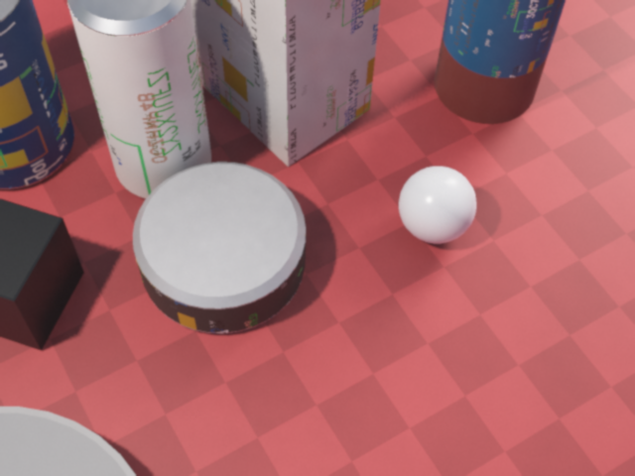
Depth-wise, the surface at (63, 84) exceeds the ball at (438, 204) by 8 centimeters.
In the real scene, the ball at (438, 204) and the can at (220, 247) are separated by 11 centimeters, point to point.
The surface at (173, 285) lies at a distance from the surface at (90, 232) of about 8 centimeters.
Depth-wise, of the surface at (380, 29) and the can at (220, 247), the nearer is the can at (220, 247).
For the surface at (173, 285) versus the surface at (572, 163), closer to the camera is the surface at (173, 285).
